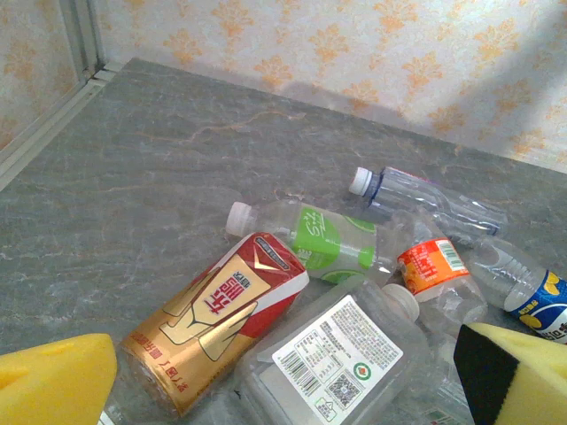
**Question:** If the gripper stays perfectly still, does the red-and-gold labelled bottle have to move to the right to line up with it? Reply YES or NO.
**Answer:** YES.

**Question:** Which horizontal direction does the white label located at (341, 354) take toward the red-and-gold labelled bottle in this image, right or left?
**Answer:** Left.

**Question:** To decrease the distance from the white label, which vertical direction in the image should the gripper take?
**Answer:** Down.

